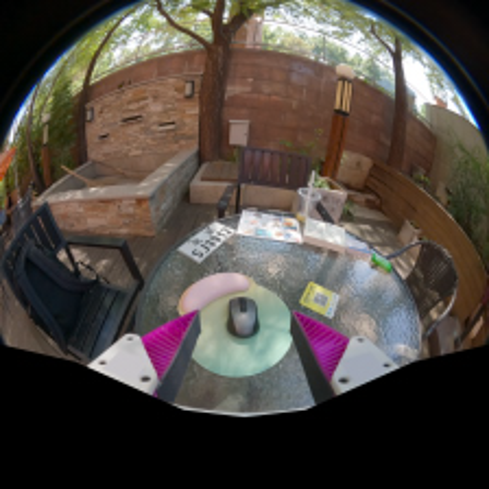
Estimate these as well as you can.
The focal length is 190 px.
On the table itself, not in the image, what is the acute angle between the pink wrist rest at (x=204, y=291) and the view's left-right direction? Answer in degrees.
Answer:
33
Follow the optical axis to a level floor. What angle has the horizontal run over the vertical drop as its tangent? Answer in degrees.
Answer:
52
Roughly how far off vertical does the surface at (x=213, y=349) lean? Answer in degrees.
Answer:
88
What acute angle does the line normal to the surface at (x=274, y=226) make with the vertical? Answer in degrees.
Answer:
2
